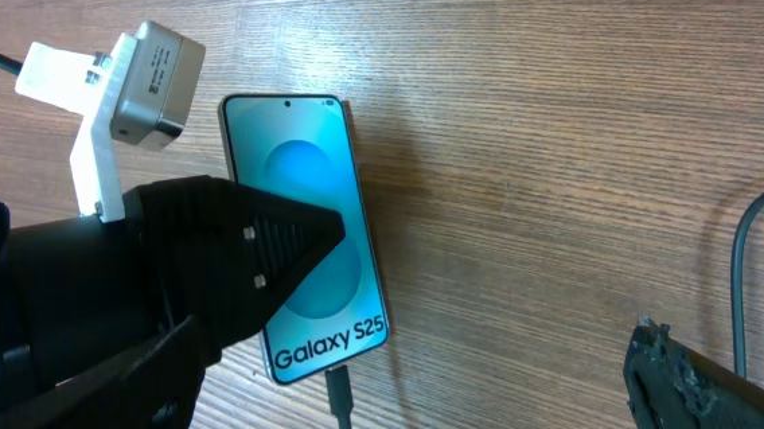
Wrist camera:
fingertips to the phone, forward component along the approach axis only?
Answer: 0.135 meters
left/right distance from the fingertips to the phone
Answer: left 0.065 meters
